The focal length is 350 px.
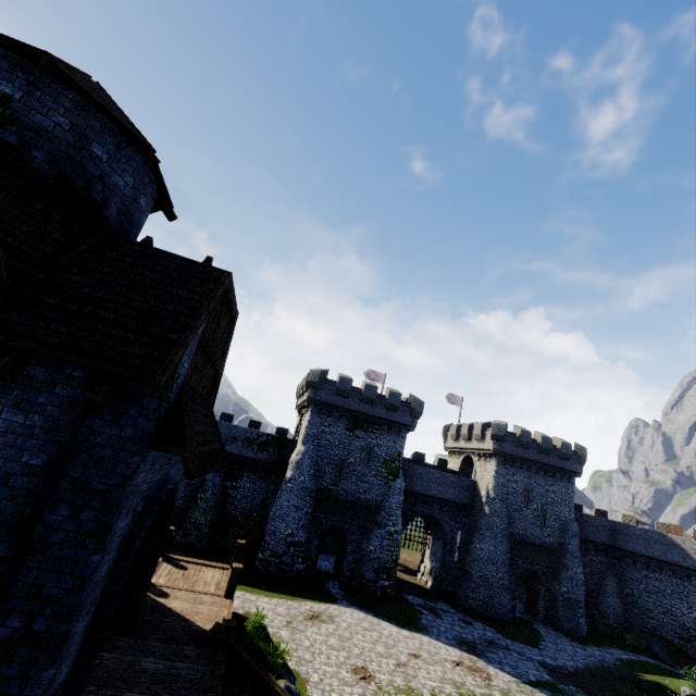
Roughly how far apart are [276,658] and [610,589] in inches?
1618

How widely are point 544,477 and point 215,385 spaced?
3752 cm

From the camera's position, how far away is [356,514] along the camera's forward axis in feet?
99.6

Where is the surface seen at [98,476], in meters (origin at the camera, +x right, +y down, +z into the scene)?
(-4.04, 2.08, 5.63)

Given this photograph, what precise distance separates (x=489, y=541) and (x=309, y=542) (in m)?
17.3

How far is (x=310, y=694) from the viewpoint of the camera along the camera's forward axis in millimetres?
14516

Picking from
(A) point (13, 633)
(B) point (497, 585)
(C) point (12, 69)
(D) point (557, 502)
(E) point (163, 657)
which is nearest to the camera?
(A) point (13, 633)

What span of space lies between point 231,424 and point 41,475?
28.3 metres

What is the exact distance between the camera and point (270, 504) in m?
32.4

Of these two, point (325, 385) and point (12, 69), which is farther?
point (325, 385)

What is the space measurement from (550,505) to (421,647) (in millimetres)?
22433

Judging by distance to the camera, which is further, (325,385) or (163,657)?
(325,385)

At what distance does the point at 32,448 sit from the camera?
568 cm

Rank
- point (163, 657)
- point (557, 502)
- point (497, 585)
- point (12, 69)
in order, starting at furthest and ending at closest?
point (557, 502)
point (497, 585)
point (163, 657)
point (12, 69)

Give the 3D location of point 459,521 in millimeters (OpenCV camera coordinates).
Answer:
(11721, 18240, 36594)

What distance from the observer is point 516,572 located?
3341 cm

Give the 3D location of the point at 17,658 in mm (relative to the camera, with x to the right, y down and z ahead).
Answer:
(-4642, 4367, 4895)

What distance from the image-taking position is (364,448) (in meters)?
32.7

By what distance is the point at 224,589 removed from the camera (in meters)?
12.8

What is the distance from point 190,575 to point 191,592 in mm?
1764

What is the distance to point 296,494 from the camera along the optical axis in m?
29.5

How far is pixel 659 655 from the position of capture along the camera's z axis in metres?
31.5
